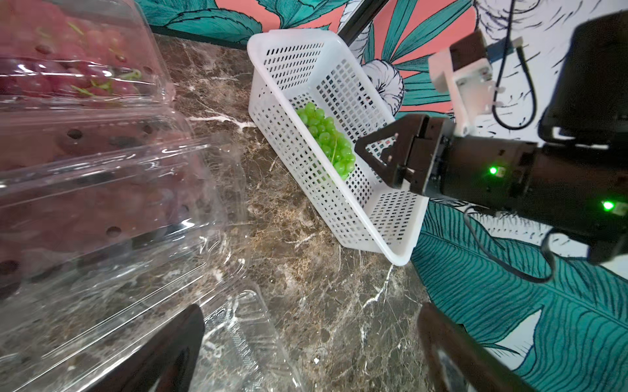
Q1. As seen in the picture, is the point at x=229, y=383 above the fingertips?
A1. no

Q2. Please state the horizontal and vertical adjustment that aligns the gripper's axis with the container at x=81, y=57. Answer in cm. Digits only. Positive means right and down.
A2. -20.7, -9.8

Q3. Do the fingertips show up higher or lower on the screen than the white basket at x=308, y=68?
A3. lower

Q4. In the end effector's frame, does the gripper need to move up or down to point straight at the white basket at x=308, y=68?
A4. up

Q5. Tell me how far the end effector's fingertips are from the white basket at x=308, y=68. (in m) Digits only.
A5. 0.414

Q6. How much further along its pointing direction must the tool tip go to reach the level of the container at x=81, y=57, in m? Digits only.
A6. 0.168

